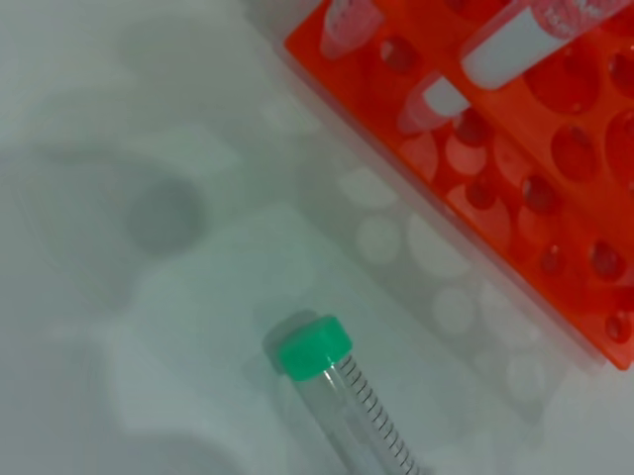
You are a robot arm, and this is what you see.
[INFO] the point at (x=394, y=162) to the test tube seen at (x=337, y=387) dist (mm): 81
[INFO] viewer distance to the test tube seen at (x=337, y=387) (mm): 182
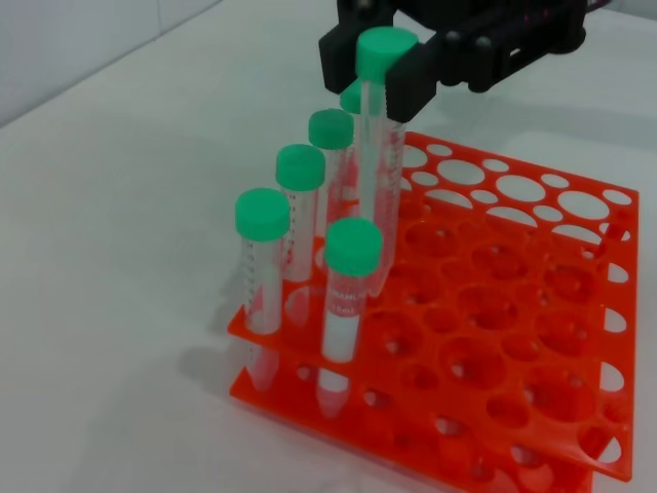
[INFO] the rack seen at (x=513, y=350) to the point at (x=495, y=117) dist (mm): 323
[INFO] viewer distance to the rack seen at (x=513, y=350) (mm): 280
